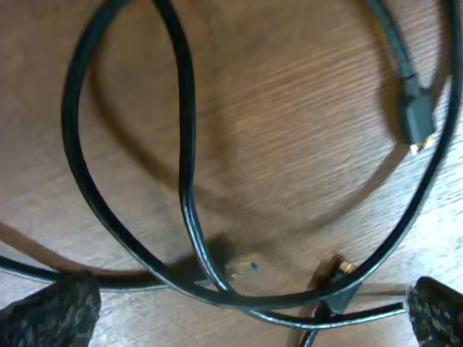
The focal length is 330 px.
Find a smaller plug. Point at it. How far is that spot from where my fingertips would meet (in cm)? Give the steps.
Where the fingertips would meet: at (258, 291), depth ~ 9.5 cm
Smaller plug: at (416, 103), depth ~ 15.2 cm
Ahead = object depth - fingertip depth = 15.2 - 9.5 = 5.7 cm
Right of the fingertips ~ 7.3 cm
Down from the fingertips ~ -6.8 cm
Straight-line distance = sqrt(ahead**2 + right**2 + down**2) = sqrt(5.7**2 + 7.3**2 + (-6.8)**2) = 11.5 cm
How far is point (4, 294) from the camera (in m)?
0.16
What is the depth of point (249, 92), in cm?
14.5
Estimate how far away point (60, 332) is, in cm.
7.6
